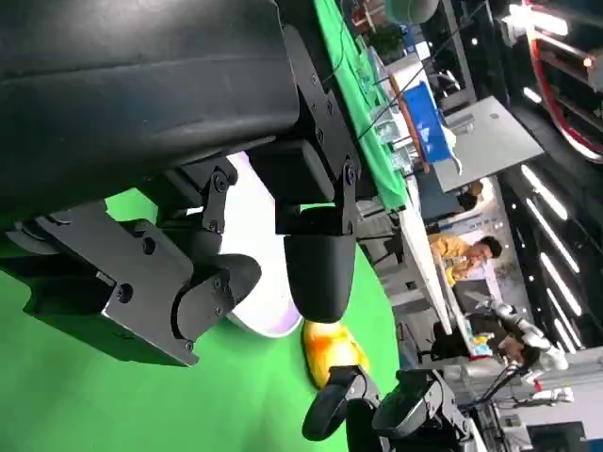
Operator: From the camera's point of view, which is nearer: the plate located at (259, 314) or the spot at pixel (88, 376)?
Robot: the spot at pixel (88, 376)
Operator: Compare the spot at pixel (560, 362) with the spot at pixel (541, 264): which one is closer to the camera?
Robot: the spot at pixel (560, 362)
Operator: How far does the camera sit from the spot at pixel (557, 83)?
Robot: 491 cm
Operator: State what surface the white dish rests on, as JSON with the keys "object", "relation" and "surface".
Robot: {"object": "white dish", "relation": "on", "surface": "green tabletop"}
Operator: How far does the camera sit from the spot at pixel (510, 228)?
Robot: 515 cm
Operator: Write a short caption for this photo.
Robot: Robot grippers over a green work surface
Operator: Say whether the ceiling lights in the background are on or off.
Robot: on
